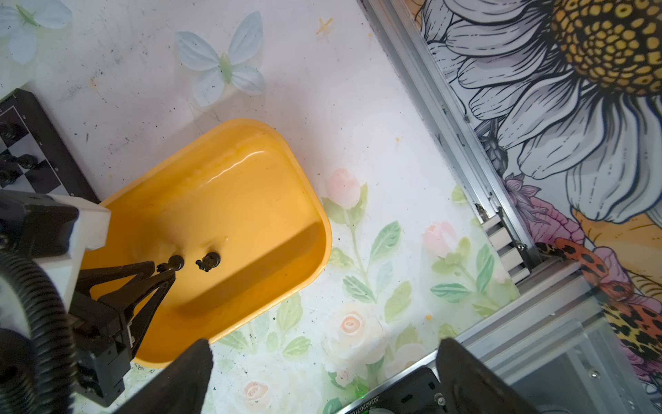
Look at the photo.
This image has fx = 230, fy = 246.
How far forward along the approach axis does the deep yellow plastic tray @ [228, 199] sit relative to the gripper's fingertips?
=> 20.1 centimeters
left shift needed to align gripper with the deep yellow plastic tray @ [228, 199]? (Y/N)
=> Y
